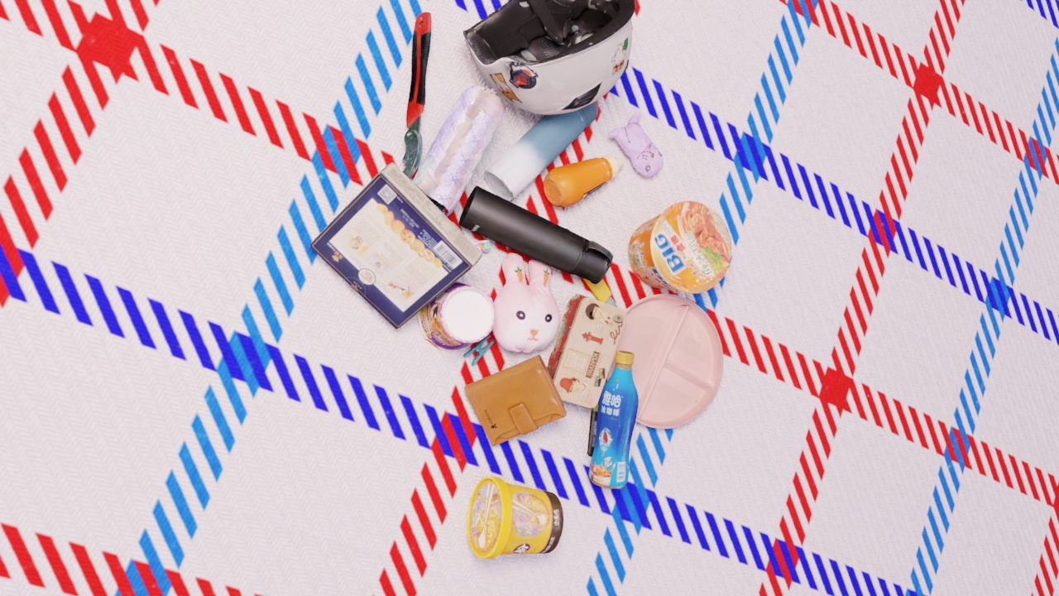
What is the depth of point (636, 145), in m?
1.278
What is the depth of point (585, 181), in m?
1.218
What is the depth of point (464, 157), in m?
1.097
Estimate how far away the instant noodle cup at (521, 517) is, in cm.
115.8
